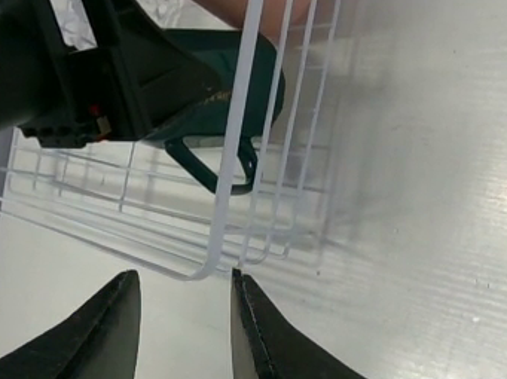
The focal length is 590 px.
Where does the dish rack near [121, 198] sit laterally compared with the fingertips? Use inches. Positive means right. -3.0
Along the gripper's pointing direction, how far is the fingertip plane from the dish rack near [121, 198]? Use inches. 11.6
